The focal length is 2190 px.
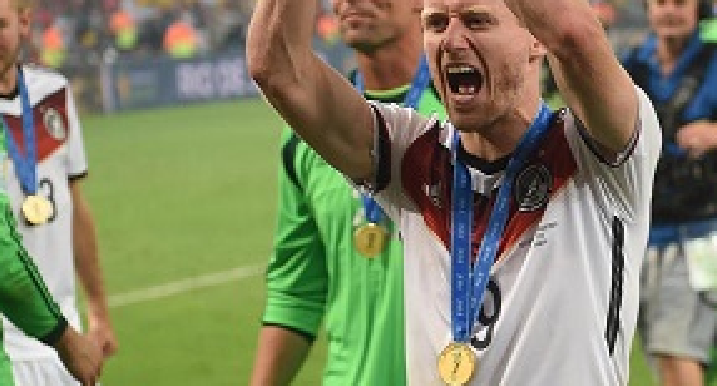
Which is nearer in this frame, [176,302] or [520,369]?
[520,369]

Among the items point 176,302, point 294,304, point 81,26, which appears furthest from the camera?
point 81,26

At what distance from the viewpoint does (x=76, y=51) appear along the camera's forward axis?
110 feet

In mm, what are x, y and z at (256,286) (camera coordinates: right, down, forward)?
(-683, 634, 14918)

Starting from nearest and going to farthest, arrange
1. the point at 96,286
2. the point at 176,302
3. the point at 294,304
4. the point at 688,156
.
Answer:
the point at 294,304 → the point at 96,286 → the point at 688,156 → the point at 176,302

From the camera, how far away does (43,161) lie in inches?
280

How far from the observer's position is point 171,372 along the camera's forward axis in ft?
39.1

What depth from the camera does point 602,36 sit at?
337cm

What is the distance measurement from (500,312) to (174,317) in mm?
10228

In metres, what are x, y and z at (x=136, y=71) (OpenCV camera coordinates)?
(-3.05, -1.68, 30.46)

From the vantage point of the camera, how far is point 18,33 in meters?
6.95

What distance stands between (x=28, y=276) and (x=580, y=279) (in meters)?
2.07

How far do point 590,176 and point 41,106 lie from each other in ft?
12.8

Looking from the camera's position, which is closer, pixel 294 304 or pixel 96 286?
pixel 294 304

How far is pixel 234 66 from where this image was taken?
32615mm

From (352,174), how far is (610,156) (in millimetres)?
497

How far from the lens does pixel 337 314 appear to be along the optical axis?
5.04m

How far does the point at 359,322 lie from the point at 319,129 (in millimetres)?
1383

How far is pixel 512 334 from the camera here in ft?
11.8

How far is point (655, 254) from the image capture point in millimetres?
8718

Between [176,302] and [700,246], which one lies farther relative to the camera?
[176,302]

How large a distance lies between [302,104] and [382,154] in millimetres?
224

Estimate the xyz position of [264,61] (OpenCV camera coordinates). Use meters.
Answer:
(-0.15, -0.21, 3.58)
